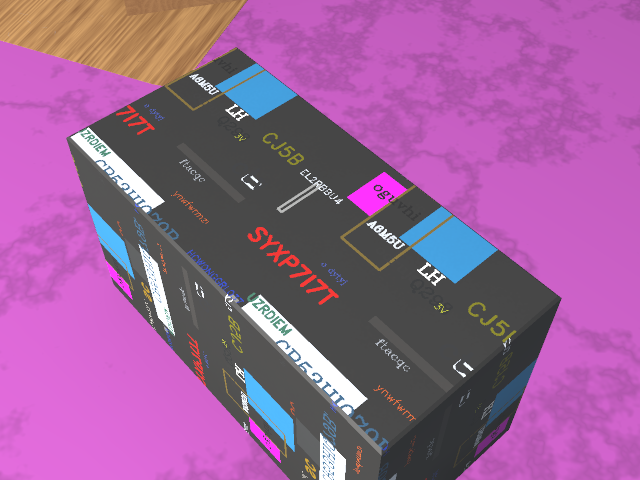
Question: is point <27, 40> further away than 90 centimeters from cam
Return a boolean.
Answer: false

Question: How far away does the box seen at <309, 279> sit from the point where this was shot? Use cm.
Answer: 20.1 centimeters

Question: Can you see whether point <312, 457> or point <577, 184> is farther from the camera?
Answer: point <577, 184>

